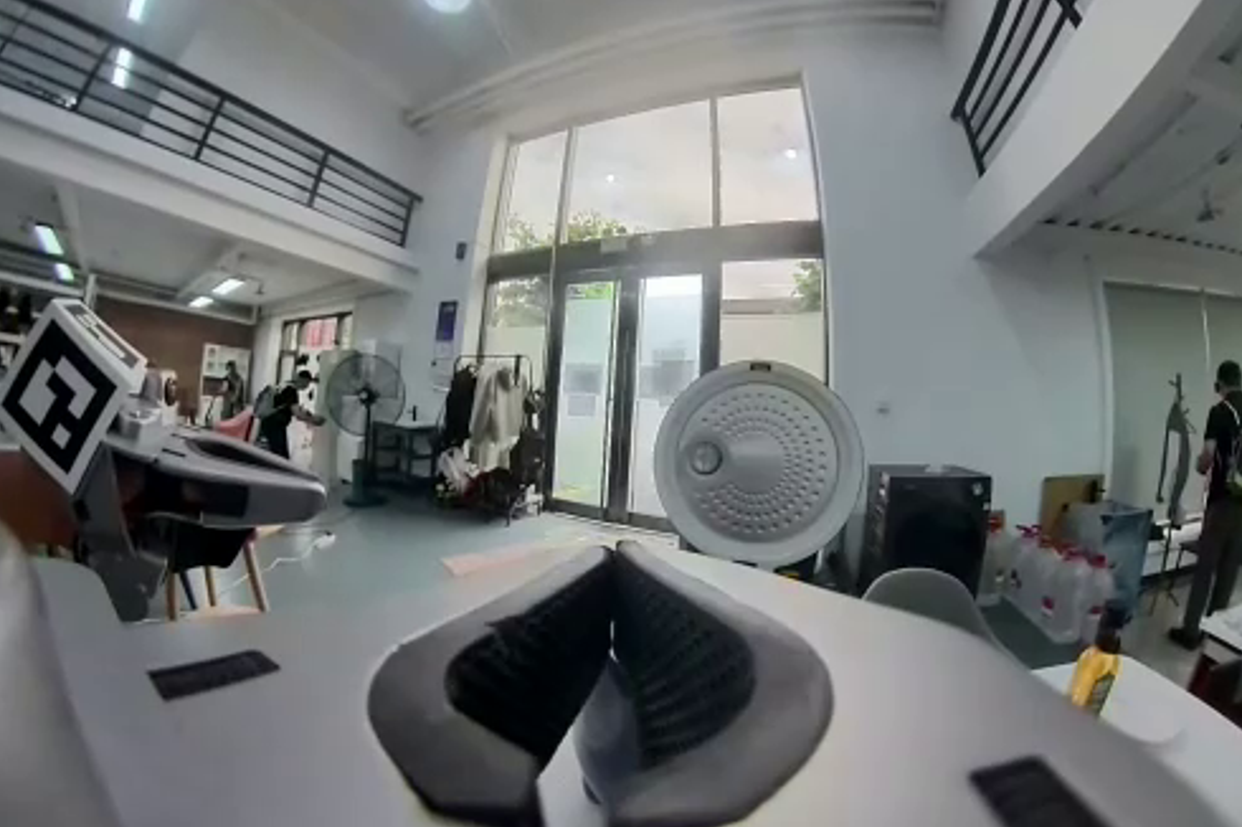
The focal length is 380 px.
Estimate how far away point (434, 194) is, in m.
5.465
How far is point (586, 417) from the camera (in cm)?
427.9
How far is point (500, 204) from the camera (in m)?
5.245
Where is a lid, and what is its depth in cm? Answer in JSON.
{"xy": [759, 465], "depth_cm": 51.0}
